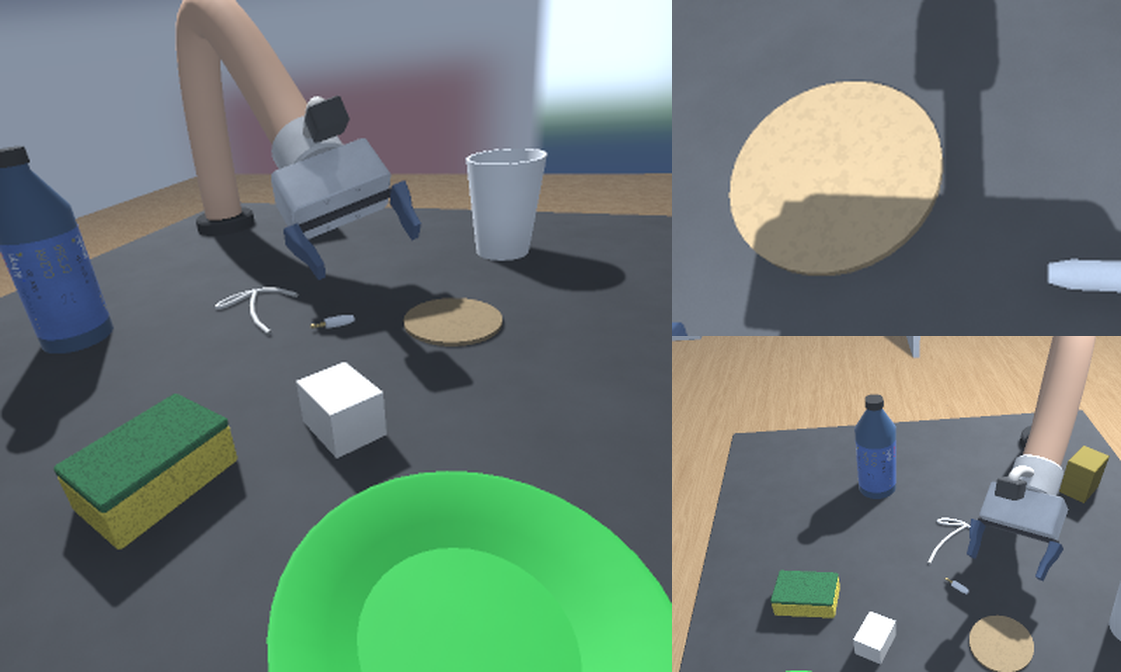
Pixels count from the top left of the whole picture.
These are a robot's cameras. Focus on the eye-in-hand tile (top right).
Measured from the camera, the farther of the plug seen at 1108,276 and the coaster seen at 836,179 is the coaster.
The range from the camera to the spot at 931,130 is 7 inches.
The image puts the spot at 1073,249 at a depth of 6 inches.
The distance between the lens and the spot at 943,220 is 7 inches.
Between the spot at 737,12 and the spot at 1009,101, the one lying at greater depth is the spot at 737,12.
